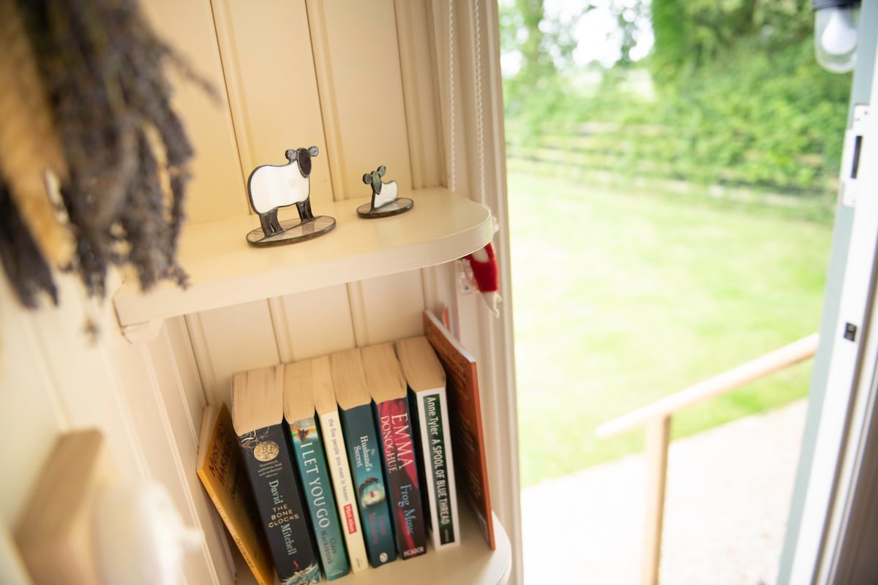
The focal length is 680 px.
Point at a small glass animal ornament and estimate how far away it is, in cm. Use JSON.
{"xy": [285, 194], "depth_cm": 57.1}
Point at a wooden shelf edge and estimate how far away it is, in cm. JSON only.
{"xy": [311, 259], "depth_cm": 52.1}
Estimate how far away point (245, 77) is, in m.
0.646
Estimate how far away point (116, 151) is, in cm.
34.4
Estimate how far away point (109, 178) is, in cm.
34.5
